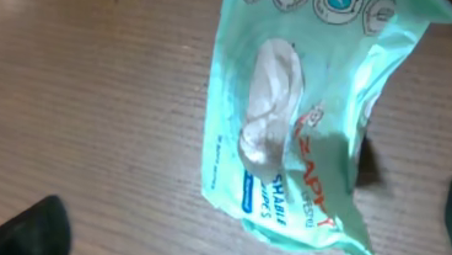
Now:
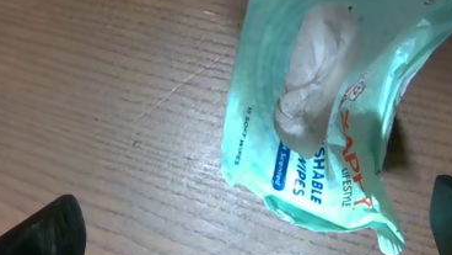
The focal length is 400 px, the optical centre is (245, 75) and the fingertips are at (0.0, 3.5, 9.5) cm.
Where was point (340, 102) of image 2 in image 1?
[295, 130]
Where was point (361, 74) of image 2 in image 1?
[315, 103]
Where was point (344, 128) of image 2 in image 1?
[304, 154]
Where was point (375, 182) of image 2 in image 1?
[344, 202]
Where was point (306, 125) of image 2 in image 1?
[269, 151]
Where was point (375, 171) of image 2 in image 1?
[346, 191]
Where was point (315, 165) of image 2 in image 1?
[274, 191]
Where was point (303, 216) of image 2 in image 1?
[277, 236]
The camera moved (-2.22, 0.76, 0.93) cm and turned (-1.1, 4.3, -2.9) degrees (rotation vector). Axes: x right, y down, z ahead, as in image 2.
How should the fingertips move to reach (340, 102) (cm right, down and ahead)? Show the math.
Match in image 1: (295, 130)
Lens distortion: small
Corrected for the turn = (295, 130) rotated by (1.1, -4.3, 2.9) degrees = (262, 124)
Parallax in x = 262 − 340 = -78 px
Pixels from centre = 262 − 245 = 17 px
Depth = (focal length × move right − pixels from centre × move ahead) ÷ parallax = (400 × (-2.22) − 17 × 0.93) ÷ (-78) = (-888 − 15.81) ÷ (-78) = -903.81 ÷ (-78) = 11.6 cm
Right of the camera = (x − centre x) × depth ÷ focal length = (340 − 245) × 11.6 ÷ 400 = 2.8 cm
Down from the camera = (y − centre y) × depth ÷ focal length = (102 − 75) × 11.6 ÷ 400 = 0.8 cm
From the fingertips = (right, down, depth) − fingertips = (2.8, 0.8, 11.6) − (0.0, 3.5, 9.5) = (2.8, -2.7, 2.1) cm
Would the fingertips close on that exact spot? no
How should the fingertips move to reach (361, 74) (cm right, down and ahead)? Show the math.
Match in image 1: (315, 103)
Lens distortion: small
Corrected for the turn = (315, 103) rotated by (1.1, -4.3, 2.9) degrees = (283, 98)
Parallax in x = 283 − 361 = -78 px
Pixels from centre = 283 − 245 = 38 px
Depth = (focal length × move right − pixels from centre × move ahead) ÷ parallax = (400 × (-2.22) − 38 × 0.93) ÷ (-78) = (-888 − 35.34) ÷ (-78) = -923.34 ÷ (-78) = 11.8 cm
Right of the camera = (x − centre x) × depth ÷ focal length = (361 − 245) × 11.8 ÷ 400 = 3.4 cm
Down from the camera = (y − centre y) × depth ÷ focal length = (74 − 75) × 11.8 ÷ 400 = 0.0 cm
From the fingertips = (right, down, depth) − fingertips = (3.4, 0.0, 11.8) − (0.0, 3.5, 9.5) = (3.4, -3.5, 2.3) cm
Would the fingertips close on that exact spot? no
